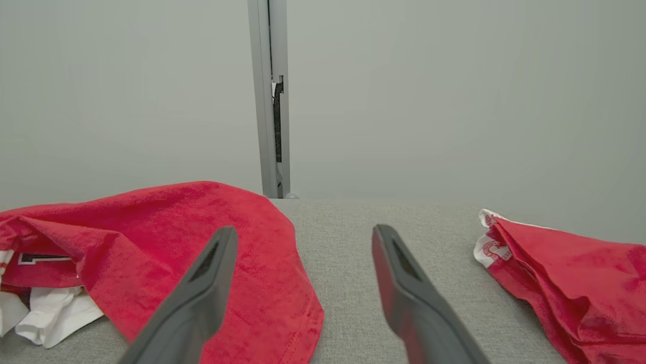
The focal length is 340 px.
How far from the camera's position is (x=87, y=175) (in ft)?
2.37

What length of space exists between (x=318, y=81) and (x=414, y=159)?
26.6 centimetres

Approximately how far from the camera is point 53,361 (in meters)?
0.21

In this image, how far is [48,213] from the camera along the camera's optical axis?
24.9 centimetres

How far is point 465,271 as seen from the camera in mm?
330

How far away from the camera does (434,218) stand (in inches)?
17.11

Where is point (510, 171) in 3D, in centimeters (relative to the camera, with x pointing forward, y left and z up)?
(75.8, -40.7, 2.4)

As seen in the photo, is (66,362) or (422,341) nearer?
(422,341)

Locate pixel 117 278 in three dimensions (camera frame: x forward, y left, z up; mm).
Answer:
(247, 158, -75)

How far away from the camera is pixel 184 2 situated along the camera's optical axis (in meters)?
0.60

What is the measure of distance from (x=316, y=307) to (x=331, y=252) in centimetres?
10.6

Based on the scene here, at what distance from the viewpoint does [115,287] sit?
245 millimetres

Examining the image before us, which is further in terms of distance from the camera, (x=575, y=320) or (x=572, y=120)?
(x=572, y=120)

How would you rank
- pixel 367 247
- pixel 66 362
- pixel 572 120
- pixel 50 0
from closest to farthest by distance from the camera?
pixel 66 362 < pixel 367 247 < pixel 50 0 < pixel 572 120

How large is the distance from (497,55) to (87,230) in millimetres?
720

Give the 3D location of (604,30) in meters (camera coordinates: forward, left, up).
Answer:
(0.643, -0.528, 0.285)

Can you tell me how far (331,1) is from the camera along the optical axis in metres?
0.62

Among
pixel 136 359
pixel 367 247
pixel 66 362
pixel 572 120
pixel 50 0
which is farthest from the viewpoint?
pixel 572 120

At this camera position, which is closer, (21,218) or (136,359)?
(136,359)

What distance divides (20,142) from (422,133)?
88.3cm

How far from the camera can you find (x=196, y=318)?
7.9 cm

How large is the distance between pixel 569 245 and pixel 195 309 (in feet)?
1.13

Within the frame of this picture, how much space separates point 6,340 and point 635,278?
48.8cm
